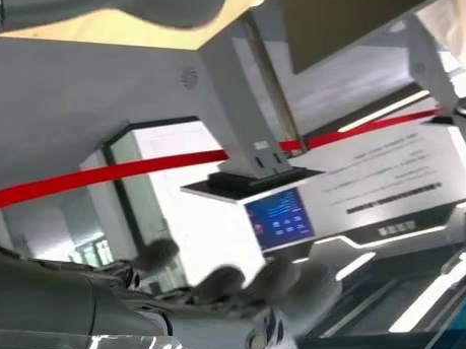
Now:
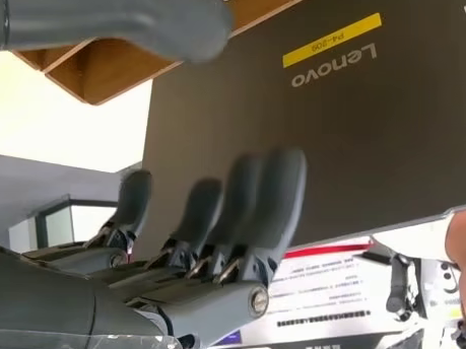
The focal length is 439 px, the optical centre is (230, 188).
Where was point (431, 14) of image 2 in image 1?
out of view
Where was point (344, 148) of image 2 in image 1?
out of view
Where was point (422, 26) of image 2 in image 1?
out of view
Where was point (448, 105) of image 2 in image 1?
out of view
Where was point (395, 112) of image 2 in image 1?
out of view
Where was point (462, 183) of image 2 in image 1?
out of view
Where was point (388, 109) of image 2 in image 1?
out of view
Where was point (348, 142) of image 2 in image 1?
out of view
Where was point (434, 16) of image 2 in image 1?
out of view
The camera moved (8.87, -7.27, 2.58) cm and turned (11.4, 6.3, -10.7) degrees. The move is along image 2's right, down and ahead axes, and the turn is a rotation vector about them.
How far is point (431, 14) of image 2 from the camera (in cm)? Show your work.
Same point in image 1: out of view, so can't triangulate
Estimated depth ≈ 24.1 cm
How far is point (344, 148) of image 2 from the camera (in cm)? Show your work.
Same point in image 1: out of view, so can't triangulate
Estimated depth ≈ 24.5 cm
